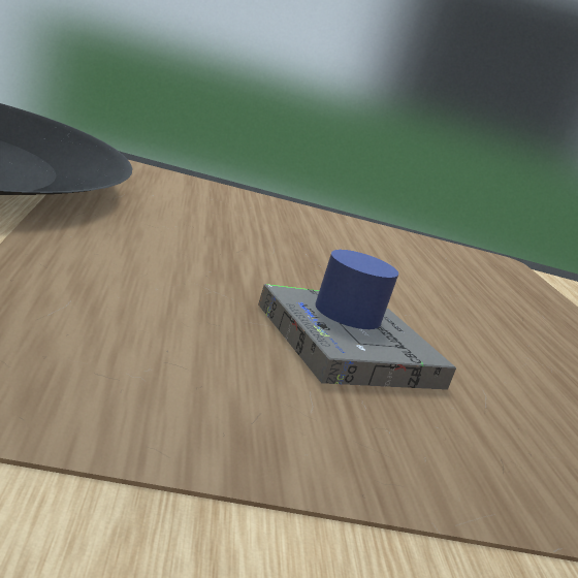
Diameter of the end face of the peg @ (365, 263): 3 cm
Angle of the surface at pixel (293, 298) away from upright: 90°
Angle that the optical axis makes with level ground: 19°
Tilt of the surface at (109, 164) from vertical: 68°
